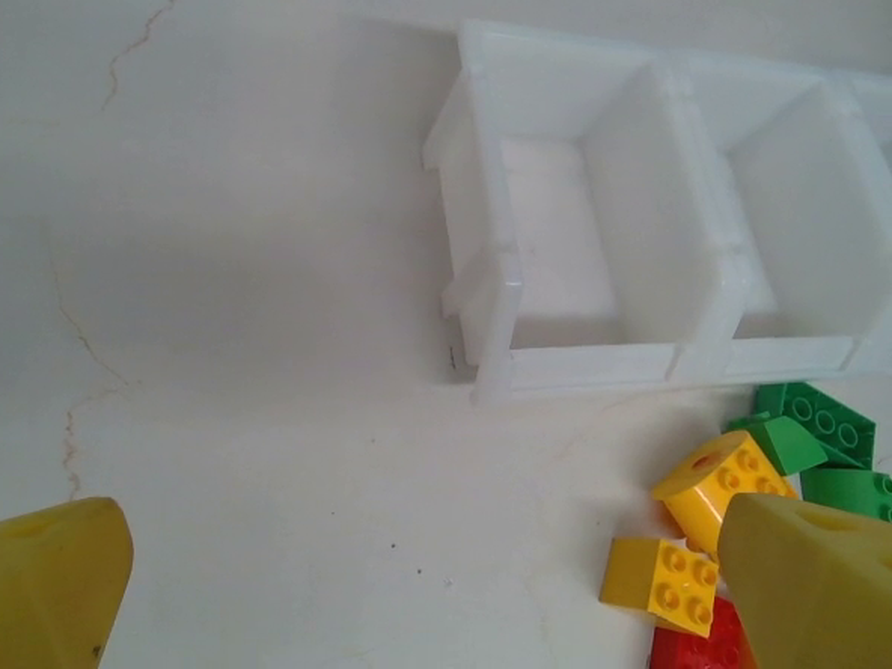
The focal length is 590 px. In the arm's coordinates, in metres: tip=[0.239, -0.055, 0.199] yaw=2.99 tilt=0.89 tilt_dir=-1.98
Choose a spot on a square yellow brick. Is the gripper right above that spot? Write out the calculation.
Square yellow brick: at (656, 577)
Spot straight below the gripper: (299, 546)
Offset right in the picture ~ 0.151 m
Offset up in the picture ~ -0.014 m
Picture right, in the arm's axes = (cos(yaw), sin(yaw)) = (cos(2.99), sin(2.99)) = (-0.989, 0.151)
Picture up, in the arm's axes = (-sin(yaw), cos(yaw)) = (-0.151, -0.989)
Move = offset right * picture right + offset up * picture up = 0.151 * (-0.989, 0.151) + (-0.014) * (-0.151, -0.989) = (-0.147, 0.037) m
New position = tip + move = (0.239, -0.055) + (-0.147, 0.037) = (0.092, -0.018) m
Distance to move = sqrt((-0.147)**2 + 0.037**2) = 0.152 m
Lined up (within 0.02 m)? 0.152 >= 0.02, so no
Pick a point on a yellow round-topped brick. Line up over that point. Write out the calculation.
Yellow round-topped brick: at (730, 466)
Spot straight below the gripper: (299, 546)
Offset right in the picture ~ 0.200 m
Offset up in the picture ~ 0.035 m
Picture right, in the arm's axes = (cos(yaw), sin(yaw)) = (cos(2.99), sin(2.99)) = (-0.989, 0.151)
Picture up, in the arm's axes = (-sin(yaw), cos(yaw)) = (-0.151, -0.989)
Move = offset right * picture right + offset up * picture up = 0.200 * (-0.989, 0.151) + 0.035 * (-0.151, -0.989) = (-0.203, -0.004) m
New position = tip + move = (0.239, -0.055) + (-0.203, -0.004) = (0.036, -0.059) m
Distance to move = sqrt((-0.203)**2 + (-0.004)**2) = 0.203 m
Lined up already (within 0.02 m)? 0.203 >= 0.02, so no
